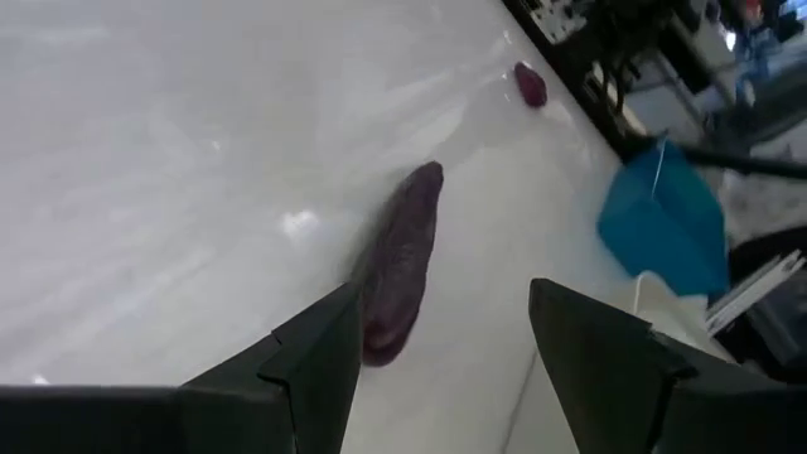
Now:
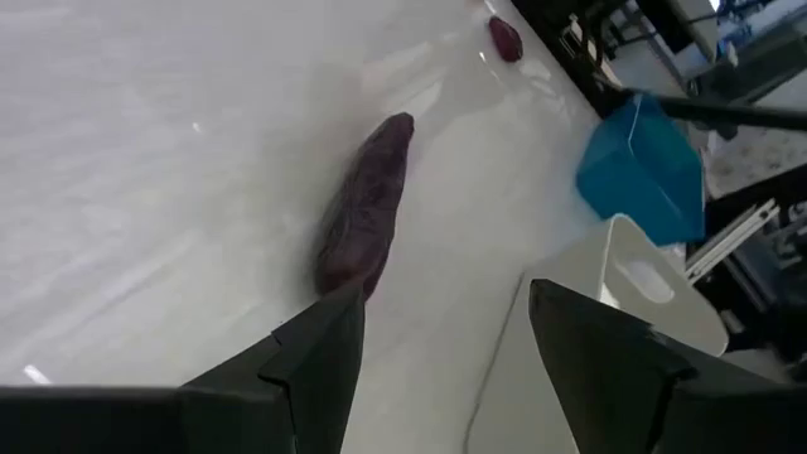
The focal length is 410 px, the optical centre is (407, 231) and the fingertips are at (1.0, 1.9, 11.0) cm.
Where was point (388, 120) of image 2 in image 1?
[419, 170]
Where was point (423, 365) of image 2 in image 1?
[446, 421]
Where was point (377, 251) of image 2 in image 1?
[409, 307]
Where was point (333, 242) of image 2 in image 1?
[367, 301]
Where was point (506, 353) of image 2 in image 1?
[528, 413]
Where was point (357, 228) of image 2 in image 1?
[390, 284]
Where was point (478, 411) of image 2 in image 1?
out of view
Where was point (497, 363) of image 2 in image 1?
[519, 422]
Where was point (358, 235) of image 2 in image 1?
[391, 291]
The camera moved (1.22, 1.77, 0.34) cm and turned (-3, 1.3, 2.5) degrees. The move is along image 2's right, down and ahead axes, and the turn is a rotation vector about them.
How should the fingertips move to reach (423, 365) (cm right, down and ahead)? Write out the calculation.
Match in image 1: (446, 421)
Lens distortion: small
Corrected for the turn = (446, 421) rotated by (3, -1.3, -2.5) degrees = (443, 394)
Parallax in y = 394 − 365 = 29 px
Pixels from centre = 394 − 231 = 163 px
Depth = (focal length × move down − pixels from centre × move ahead) ÷ parallax = (410 × 1.77 − 163 × 0.34) ÷ 29 = (725.7 − 55.42) ÷ 29 = 670.28 ÷ 29 = 23.1 cm
Right of the camera = (x − centre x) × depth ÷ focal length = (423 − 407) × 23.1 ÷ 410 = 0.9 cm
Down from the camera = (y − centre y) × depth ÷ focal length = (365 − 231) × 23.1 ÷ 410 = 7.5 cm
Offset = (right, down, depth) − fingertips = (0.9, 7.5, 23.1) − (1.0, 1.9, 11.0) = (-0.1, 5.6, 12.1) cm
Would closing now pinch that exact spot? no
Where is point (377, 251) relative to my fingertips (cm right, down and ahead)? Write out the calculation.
Match in image 1: (409, 307)
Lens distortion: small
Corrected for the turn = (409, 307) rotated by (3, -1.3, -2.5) degrees = (403, 285)
Parallax in y = 285 − 251 = 34 px
Pixels from centre = 285 − 231 = 54 px
Depth = (focal length × move down − pixels from centre × move ahead) ÷ parallax = (410 × 1.77 − 54 × 0.34) ÷ 34 = (725.7 − 18.36) ÷ 34 = 707.34 ÷ 34 = 20.8 cm
Right of the camera = (x − centre x) × depth ÷ focal length = (377 − 407) × 20.8 ÷ 410 = -1.5 cm
Down from the camera = (y − centre y) × depth ÷ focal length = (251 − 231) × 20.8 ÷ 410 = 1.0 cm
Offset = (right, down, depth) − fingertips = (-1.5, 1.0, 20.8) − (1.0, 1.9, 11.0) = (-2.5, -0.9, 9.8) cm
Would closing now pinch that exact spot? no
